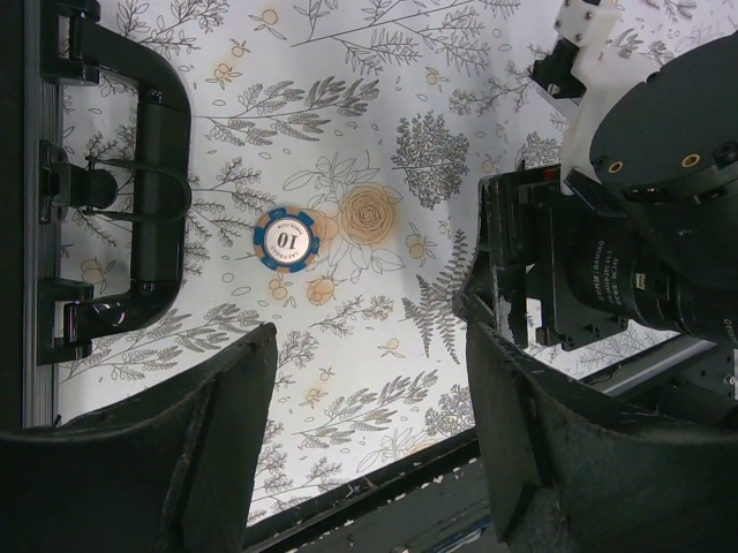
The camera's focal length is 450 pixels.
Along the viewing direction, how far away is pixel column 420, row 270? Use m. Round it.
Depth: 0.31 metres.
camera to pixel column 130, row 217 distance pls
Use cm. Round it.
I'd say 22 centimetres.
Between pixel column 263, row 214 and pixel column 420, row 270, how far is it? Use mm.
About 113 millimetres apart.
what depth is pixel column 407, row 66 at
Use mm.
About 290 millimetres from the camera.
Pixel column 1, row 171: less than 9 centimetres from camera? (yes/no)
No.
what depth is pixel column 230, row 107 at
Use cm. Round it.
Close to 25 centimetres.
